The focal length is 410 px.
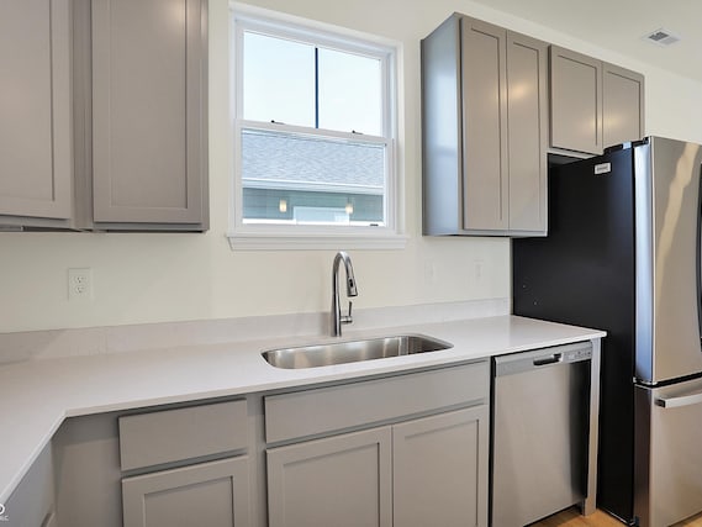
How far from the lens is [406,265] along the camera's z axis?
7.43 ft

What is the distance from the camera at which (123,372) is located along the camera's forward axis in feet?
4.62

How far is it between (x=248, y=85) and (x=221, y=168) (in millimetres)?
464

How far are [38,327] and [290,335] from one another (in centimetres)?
98

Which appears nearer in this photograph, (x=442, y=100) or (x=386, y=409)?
(x=386, y=409)

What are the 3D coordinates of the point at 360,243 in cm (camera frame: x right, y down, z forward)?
(5, -10, 214)

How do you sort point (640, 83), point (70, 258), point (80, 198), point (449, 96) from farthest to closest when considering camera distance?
point (640, 83) → point (449, 96) → point (70, 258) → point (80, 198)

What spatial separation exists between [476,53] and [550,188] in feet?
2.82

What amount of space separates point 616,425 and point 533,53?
1937 mm

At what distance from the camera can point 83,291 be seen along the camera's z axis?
1661mm

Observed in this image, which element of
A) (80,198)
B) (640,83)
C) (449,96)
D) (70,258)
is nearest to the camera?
(80,198)

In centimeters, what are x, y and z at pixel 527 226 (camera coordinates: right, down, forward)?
(94, -20, 216)

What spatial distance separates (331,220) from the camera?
2.17 m

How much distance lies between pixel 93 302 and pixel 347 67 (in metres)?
1.69

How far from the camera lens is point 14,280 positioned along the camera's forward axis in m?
1.57

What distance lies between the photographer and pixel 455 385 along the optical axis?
5.19ft

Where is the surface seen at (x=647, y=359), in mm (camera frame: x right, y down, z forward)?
(1329, 432, 1802)

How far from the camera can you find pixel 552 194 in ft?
7.62

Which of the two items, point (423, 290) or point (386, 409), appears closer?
point (386, 409)

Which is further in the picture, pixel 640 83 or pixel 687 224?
pixel 640 83

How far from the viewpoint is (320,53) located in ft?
7.17

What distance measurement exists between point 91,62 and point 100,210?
48cm

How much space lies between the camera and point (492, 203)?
2.07 metres
